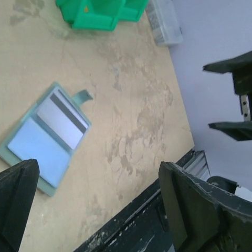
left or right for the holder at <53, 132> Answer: left
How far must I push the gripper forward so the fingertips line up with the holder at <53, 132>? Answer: about 0.147 meters
